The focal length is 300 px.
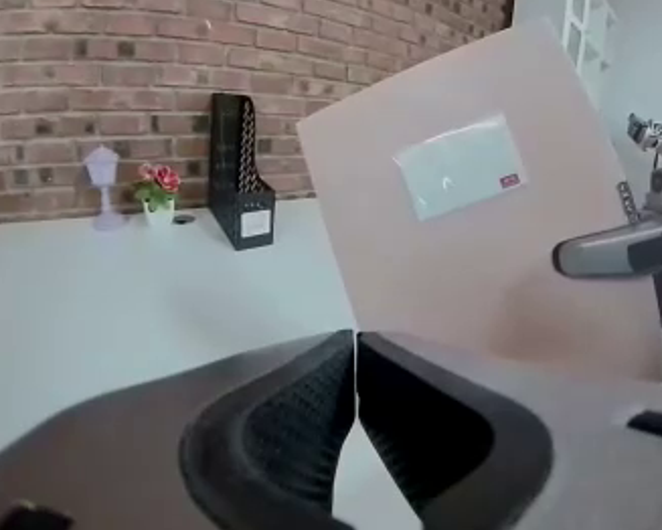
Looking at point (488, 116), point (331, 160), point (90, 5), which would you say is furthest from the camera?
point (90, 5)

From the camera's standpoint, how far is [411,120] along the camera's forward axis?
0.22 meters

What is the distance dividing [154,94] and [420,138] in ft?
2.21

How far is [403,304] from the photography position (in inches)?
10.09

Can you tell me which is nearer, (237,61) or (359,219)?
(359,219)

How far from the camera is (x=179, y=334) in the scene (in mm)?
445

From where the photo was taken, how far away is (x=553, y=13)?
78.0 cm

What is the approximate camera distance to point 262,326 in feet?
1.60

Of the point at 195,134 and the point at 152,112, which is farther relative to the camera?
the point at 195,134

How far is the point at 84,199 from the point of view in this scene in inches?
24.79

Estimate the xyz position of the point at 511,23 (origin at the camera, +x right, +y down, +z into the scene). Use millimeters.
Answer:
(869, -1107, 1010)

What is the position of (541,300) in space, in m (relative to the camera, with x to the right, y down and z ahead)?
(0.160, 0.034, 0.211)

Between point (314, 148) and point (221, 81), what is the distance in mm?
577

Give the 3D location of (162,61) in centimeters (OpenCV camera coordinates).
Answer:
(-40.1, -44.6, 55.4)

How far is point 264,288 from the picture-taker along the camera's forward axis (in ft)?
1.84

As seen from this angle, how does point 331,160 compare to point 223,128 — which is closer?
point 331,160

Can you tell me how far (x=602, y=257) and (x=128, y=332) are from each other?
0.56 meters

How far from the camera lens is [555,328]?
0.679 ft

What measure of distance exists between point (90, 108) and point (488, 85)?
0.78 m

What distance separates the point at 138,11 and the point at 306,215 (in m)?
0.66

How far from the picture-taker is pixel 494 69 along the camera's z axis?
0.19 m

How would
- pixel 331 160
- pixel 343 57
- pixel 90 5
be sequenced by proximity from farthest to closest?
1. pixel 343 57
2. pixel 90 5
3. pixel 331 160

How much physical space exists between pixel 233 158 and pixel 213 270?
28.7cm
